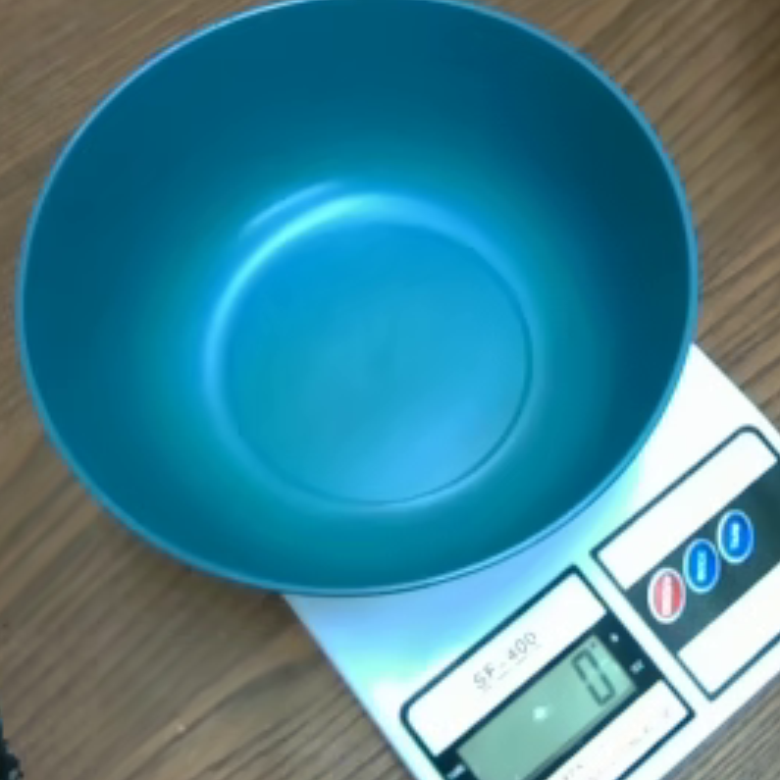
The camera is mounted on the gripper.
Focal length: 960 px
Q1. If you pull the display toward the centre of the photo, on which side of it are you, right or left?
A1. left

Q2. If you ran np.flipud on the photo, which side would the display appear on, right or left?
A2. right

